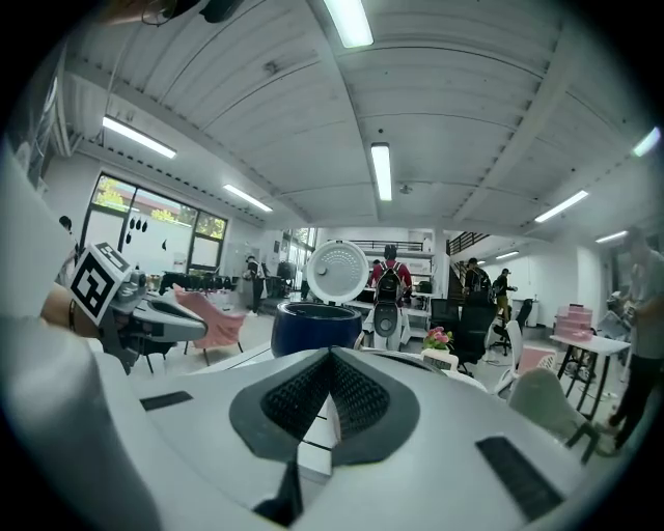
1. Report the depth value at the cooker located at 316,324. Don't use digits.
thirty-eight centimetres
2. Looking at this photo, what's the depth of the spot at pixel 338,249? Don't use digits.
sixty-six centimetres
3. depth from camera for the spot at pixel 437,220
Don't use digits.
three hundred twenty-four centimetres
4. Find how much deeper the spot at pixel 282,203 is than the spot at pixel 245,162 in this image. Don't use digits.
one hundred seventeen centimetres
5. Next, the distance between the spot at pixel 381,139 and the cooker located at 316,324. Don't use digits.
two hundred nineteen centimetres
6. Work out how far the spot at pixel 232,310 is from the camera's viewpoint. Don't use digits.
three hundred nineteen centimetres
